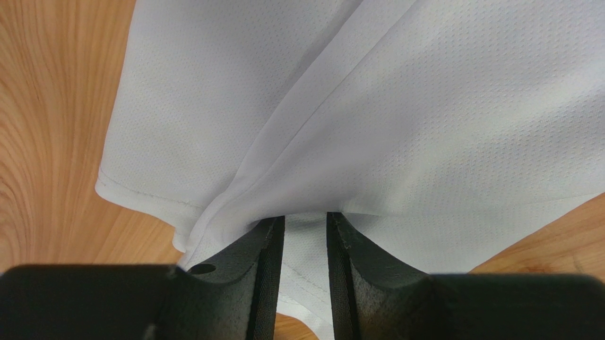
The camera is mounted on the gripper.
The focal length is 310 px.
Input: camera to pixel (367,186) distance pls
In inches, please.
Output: Roughly 5.4 inches from the viewpoint.
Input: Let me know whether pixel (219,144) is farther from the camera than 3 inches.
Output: yes
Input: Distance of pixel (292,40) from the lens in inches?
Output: I'd say 4.4 inches.
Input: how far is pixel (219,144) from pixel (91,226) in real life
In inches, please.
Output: 5.3 inches
